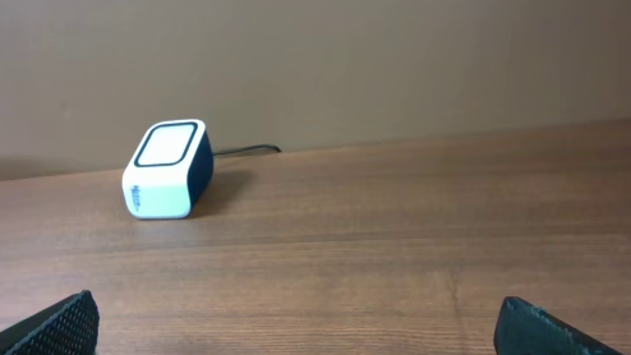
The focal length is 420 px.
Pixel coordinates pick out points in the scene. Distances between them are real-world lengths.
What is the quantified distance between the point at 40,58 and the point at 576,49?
756 millimetres

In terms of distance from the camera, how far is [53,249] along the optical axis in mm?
485

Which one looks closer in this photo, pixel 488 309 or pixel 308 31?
pixel 488 309

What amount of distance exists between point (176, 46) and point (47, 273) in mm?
336

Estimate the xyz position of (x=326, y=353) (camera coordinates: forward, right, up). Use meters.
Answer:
(0.311, 0.008, -0.129)

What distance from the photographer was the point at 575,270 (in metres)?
0.353

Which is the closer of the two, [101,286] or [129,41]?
[101,286]

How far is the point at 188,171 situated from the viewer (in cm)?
49.2

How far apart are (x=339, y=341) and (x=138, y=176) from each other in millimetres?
318

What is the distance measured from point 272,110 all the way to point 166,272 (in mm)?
292

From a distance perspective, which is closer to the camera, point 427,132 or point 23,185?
point 427,132

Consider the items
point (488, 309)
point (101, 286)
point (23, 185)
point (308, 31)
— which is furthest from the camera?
point (23, 185)

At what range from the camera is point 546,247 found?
38.3cm

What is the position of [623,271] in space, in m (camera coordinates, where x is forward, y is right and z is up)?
(0.346, 0.248, -0.075)

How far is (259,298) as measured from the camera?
14.53 inches

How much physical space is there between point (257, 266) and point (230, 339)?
0.088 metres

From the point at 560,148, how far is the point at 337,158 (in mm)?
286

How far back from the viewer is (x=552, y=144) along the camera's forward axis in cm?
55.1

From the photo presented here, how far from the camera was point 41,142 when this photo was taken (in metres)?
0.668

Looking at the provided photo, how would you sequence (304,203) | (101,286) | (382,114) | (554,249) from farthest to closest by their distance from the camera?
(382,114) > (304,203) > (101,286) > (554,249)

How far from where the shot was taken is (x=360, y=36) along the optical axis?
553 millimetres

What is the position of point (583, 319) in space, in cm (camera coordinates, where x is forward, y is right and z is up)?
(31.0, 19.3, -10.3)

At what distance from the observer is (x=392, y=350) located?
0.306 m
